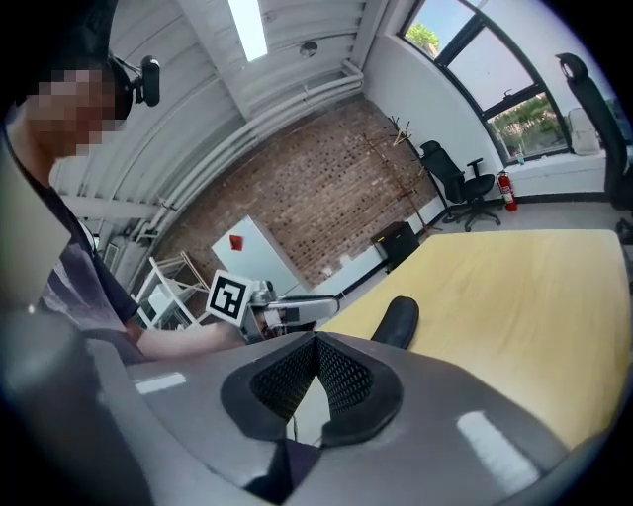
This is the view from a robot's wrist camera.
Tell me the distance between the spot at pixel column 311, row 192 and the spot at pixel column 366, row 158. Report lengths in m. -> That's roughly 0.929 m.
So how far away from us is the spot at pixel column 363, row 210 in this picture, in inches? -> About 74.8 in.
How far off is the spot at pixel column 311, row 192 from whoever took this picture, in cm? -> Its depth is about 182.3 cm.
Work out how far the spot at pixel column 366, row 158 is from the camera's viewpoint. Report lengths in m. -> It's about 1.802 m away.
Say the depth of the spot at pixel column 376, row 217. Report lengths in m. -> About 1.927 m.
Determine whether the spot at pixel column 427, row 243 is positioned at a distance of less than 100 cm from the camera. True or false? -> true
